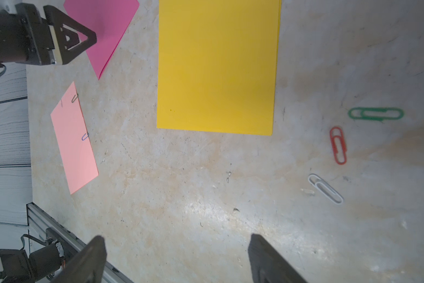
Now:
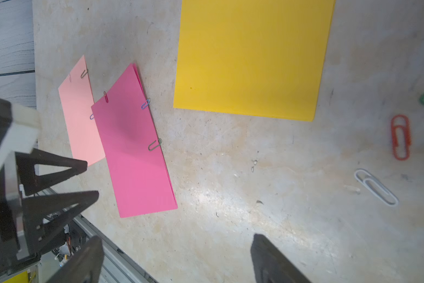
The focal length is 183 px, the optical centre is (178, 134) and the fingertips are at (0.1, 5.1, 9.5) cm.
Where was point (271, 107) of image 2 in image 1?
[238, 124]
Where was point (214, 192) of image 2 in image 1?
[197, 203]
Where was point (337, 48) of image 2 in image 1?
[284, 74]
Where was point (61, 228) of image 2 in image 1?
[56, 252]
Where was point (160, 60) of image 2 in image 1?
[143, 85]
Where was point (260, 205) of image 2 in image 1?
[236, 212]
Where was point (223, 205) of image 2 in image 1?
[205, 215]
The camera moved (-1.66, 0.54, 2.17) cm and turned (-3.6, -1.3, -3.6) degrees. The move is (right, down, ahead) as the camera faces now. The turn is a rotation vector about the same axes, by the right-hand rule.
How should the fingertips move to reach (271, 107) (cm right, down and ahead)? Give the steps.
Same point in image 1: (238, 124)
Lens distortion: small
With the camera's turn undone = (238, 124) rotated by (3.6, 1.3, 3.6) degrees = (244, 116)
Shift in x = 244 - 271 = -27 px
Pixels from centre = 244 - 178 = 66 px
Depth = (focal length * move right - pixels from centre * move ahead) / shift = (183 * (-1.66) - 66 * 2.17) / (-27) = (-303.78 - 143.22) / (-27) = -447 / (-27) = 16.6 cm
Right of the camera ≈ 8.4 cm
Down from the camera ≈ -2.3 cm
Offset = (right, down, depth) - fingertips = (8.4, -2.3, 16.6) - (0.1, 5.1, 9.5) = (8.3, -7.4, 7.1) cm
Between the fingers? no
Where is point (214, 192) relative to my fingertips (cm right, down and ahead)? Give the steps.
Same point in image 1: (197, 203)
Lens distortion: small
With the camera's turn undone = (197, 203) rotated by (3.6, 1.3, 3.6) degrees = (197, 191)
Shift in x = 197 - 214 = -17 px
Pixels from centre = 197 - 178 = 19 px
Depth = (focal length * move right - pixels from centre * move ahead) / shift = (183 * (-1.66) - 19 * 2.17) / (-17) = (-303.78 - 41.23) / (-17) = -345.01 / (-17) = 20.3 cm
Right of the camera ≈ 4.0 cm
Down from the camera ≈ 6.0 cm
Offset = (right, down, depth) - fingertips = (4.0, 6.0, 20.3) - (0.1, 5.1, 9.5) = (3.9, 0.9, 10.8) cm
Between the fingers? no
